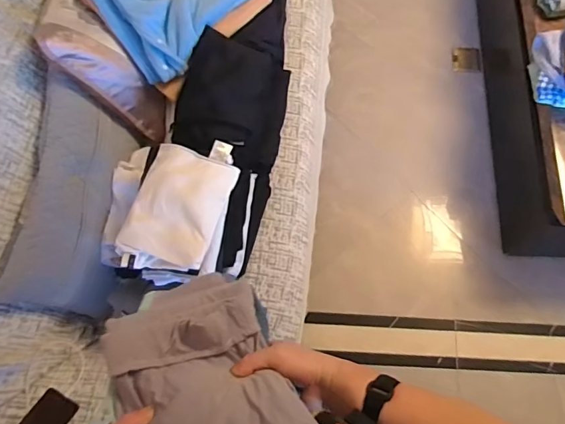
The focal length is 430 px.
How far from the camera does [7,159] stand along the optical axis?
1.02 meters

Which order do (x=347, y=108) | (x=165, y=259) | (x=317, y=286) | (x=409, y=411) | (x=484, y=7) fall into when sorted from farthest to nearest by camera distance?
(x=484, y=7)
(x=347, y=108)
(x=317, y=286)
(x=165, y=259)
(x=409, y=411)

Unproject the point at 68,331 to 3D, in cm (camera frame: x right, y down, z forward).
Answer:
(-48.3, 27.7, 100.8)

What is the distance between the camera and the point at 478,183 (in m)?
1.57

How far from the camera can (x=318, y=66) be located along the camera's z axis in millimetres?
1380

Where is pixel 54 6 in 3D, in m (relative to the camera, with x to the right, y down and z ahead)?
(-0.542, -0.489, 1.140)

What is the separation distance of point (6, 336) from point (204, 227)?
47.0 centimetres

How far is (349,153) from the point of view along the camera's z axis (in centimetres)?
163.7

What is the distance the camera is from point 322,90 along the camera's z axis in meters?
1.43

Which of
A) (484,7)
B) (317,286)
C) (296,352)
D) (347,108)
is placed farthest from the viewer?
(484,7)

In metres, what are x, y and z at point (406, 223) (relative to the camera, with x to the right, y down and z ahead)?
(0.463, 0.045, 1.538)

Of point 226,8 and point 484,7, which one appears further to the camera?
point 484,7

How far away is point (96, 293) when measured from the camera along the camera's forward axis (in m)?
1.01

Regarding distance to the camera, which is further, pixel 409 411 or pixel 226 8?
pixel 226 8

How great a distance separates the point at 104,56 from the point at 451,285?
1.25 m

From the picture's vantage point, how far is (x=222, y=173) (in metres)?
0.94

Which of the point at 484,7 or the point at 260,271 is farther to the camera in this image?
the point at 484,7

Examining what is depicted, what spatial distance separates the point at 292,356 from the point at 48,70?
993 millimetres

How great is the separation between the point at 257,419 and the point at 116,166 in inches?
33.80

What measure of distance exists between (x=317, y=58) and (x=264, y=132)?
0.39 m

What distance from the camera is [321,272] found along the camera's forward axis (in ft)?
4.91

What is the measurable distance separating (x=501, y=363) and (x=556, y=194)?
60.9 centimetres

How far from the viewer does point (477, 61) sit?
1.82m
